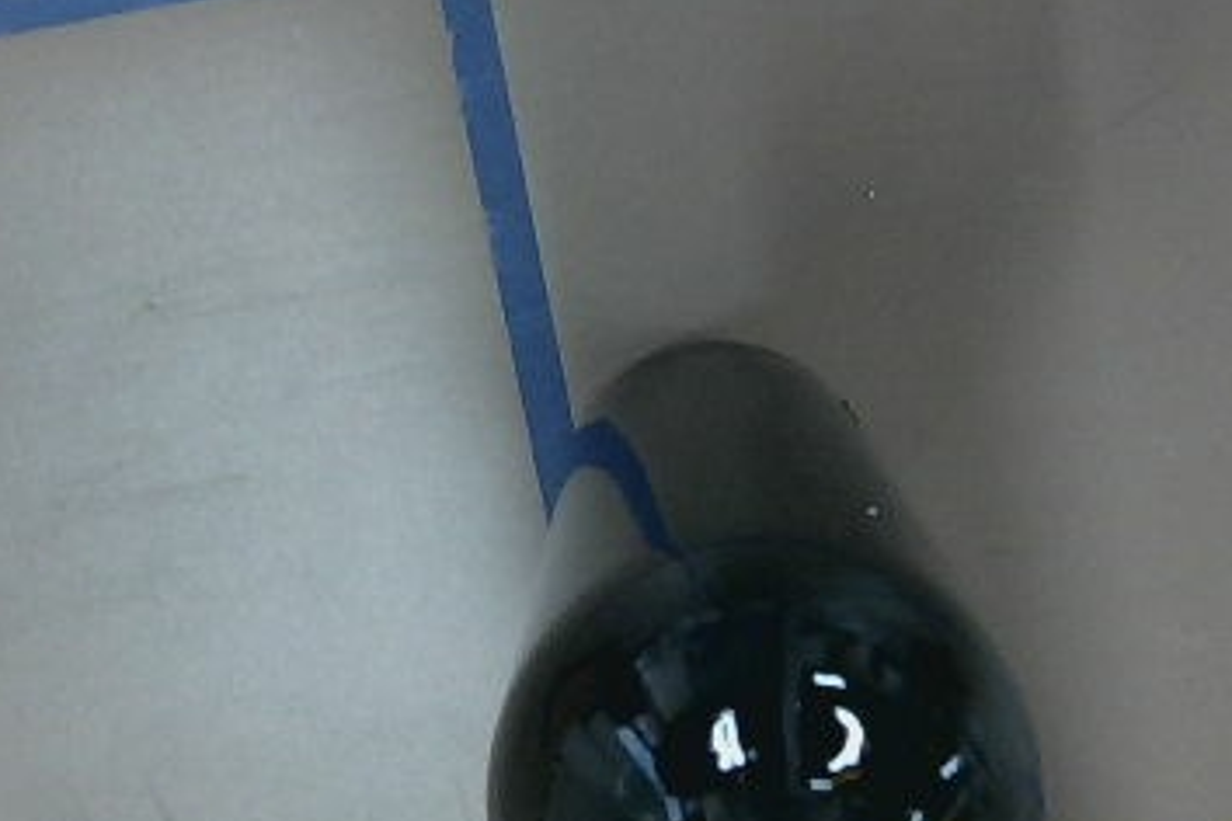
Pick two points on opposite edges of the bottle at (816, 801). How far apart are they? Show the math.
True span ≈ 6.9 cm
Edges: (492, 801), (1038, 801)
Apparent span = 1038 - 492 = 546 px
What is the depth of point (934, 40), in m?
0.33
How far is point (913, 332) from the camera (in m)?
0.35
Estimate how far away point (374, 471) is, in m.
0.35
